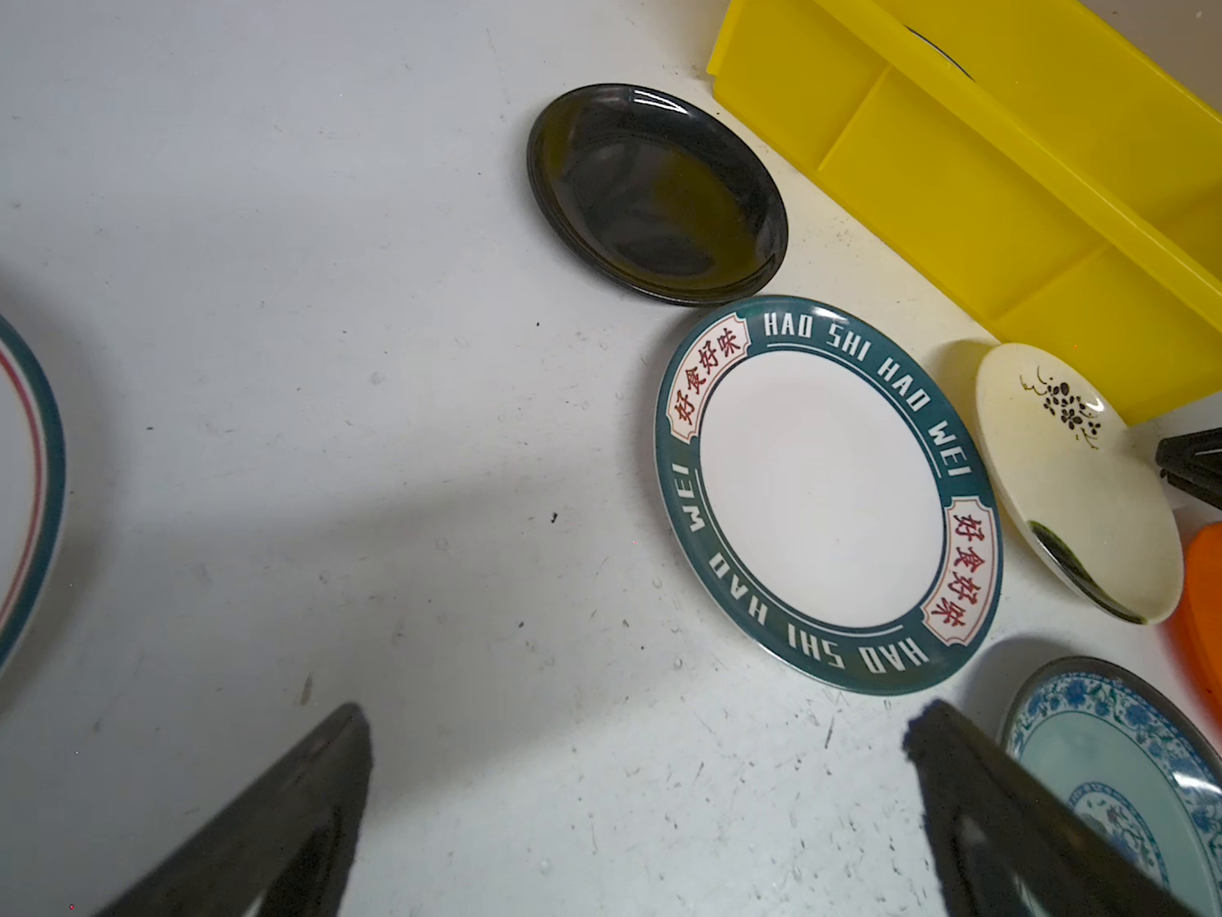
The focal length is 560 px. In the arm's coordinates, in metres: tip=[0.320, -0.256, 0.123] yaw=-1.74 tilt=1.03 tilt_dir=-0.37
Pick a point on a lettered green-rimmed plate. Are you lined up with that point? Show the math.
Lettered green-rimmed plate: at (826, 490)
Spot straight below the gripper: (528, 747)
Error right in the image ~ 0.135 m
Error up in the image ~ 0.102 m
Image right, in the arm's axes = (cos(yaw), sin(yaw)) = (cos(-1.74), sin(-1.74)) = (-0.168, -0.986)
Image up, in the arm's axes = (-sin(yaw), cos(yaw)) = (0.986, -0.168)
Move = error right * image right + error up * image up = 0.135 * (-0.168, -0.986) + 0.102 * (0.986, -0.168) = (0.078, -0.150) m
Goal = tip + move = (0.320, -0.256) + (0.078, -0.150) = (0.398, -0.406) m
Length of the move = sqrt(0.078**2 + (-0.150)**2) = 0.169 m
Lined up (within 0.02 m)? 0.169 >= 0.02, so no
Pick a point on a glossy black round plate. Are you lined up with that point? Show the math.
Glossy black round plate: at (656, 195)
Spot straight below the gripper: (528, 747)
Error right in the image ~ 0.046 m
Error up in the image ~ 0.257 m
Image right, in the arm's axes = (cos(yaw), sin(yaw)) = (cos(-1.74), sin(-1.74)) = (-0.168, -0.986)
Image up, in the arm's axes = (-sin(yaw), cos(yaw)) = (0.986, -0.168)
Move = error right * image right + error up * image up = 0.046 * (-0.168, -0.986) + 0.257 * (0.986, -0.168) = (0.246, -0.089) m
Goal = tip + move = (0.320, -0.256) + (0.246, -0.089) = (0.566, -0.345) m
Length of the move = sqrt(0.246**2 + (-0.089)**2) = 0.262 m
Lined up (within 0.02 m)? 0.262 >= 0.02, so no
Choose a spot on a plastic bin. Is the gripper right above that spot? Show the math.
Plastic bin: at (1067, 192)
Spot straight below the gripper: (528, 747)
Error right in the image ~ 0.238 m
Error up in the image ~ 0.229 m
Image right, in the arm's axes = (cos(yaw), sin(yaw)) = (cos(-1.74), sin(-1.74)) = (-0.168, -0.986)
Image up, in the arm's axes = (-sin(yaw), cos(yaw)) = (0.986, -0.168)
Move = error right * image right + error up * image up = 0.238 * (-0.168, -0.986) + 0.229 * (0.986, -0.168) = (0.186, -0.273) m
Goal = tip + move = (0.320, -0.256) + (0.186, -0.273) = (0.506, -0.529) m
Length of the move = sqrt(0.186**2 + (-0.273)**2) = 0.330 m
Lined up (within 0.02 m)? 0.330 >= 0.02, so no
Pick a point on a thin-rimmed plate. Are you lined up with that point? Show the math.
Thin-rimmed plate: at (1095, 734)
Spot straight below the gripper: (528, 747)
Error right in the image ~ 0.258 m
Error up in the image ~ 0.004 m
Image right, in the arm's axes = (cos(yaw), sin(yaw)) = (cos(-1.74), sin(-1.74)) = (-0.168, -0.986)
Image up, in the arm's axes = (-sin(yaw), cos(yaw)) = (0.986, -0.168)
Move = error right * image right + error up * image up = 0.258 * (-0.168, -0.986) + 0.004 * (0.986, -0.168) = (-0.039, -0.255) m
Goal = tip + move = (0.320, -0.256) + (-0.039, -0.255) = (0.281, -0.511) m
Length of the move = sqrt((-0.039)**2 + (-0.255)**2) = 0.258 m
Lined up (within 0.02 m)? 0.258 >= 0.02, so no
